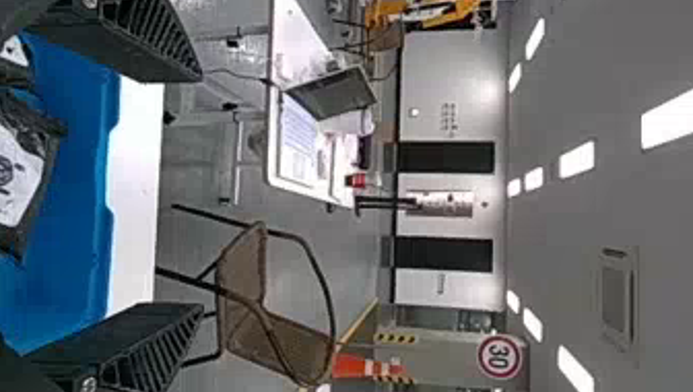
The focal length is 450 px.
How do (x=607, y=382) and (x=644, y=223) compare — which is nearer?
(x=644, y=223)

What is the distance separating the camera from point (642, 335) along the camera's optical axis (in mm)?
3366

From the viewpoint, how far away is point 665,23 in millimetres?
3138

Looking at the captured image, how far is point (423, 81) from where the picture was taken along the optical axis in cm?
888.5

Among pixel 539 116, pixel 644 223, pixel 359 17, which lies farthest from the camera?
pixel 539 116

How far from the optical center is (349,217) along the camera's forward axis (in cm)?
604.6

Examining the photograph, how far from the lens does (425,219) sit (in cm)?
951.2

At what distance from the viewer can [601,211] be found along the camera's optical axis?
4.308 metres

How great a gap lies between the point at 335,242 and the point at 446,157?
4.647m

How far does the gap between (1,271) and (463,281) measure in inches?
383.41

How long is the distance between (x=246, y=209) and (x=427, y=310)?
7.802 metres

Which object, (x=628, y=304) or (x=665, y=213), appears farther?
(x=628, y=304)

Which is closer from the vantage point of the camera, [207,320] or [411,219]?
[207,320]

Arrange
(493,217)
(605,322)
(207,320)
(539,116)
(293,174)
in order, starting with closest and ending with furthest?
(293,174) → (207,320) → (605,322) → (539,116) → (493,217)

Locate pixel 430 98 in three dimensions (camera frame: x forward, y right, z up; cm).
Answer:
(889.0, 167.2, 196.2)

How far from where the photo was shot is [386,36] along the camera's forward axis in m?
4.634

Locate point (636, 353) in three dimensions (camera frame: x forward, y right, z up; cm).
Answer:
(345.8, 228.7, -124.7)

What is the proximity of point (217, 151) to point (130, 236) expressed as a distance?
181.1cm

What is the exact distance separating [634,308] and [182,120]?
3.685 m

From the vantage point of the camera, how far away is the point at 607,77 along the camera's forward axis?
166.42 inches

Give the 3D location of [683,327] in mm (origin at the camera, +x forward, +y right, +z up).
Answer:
(2823, 2183, -849)

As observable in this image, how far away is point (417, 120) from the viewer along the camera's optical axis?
899.6 cm

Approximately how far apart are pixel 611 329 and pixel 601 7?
10.337 ft
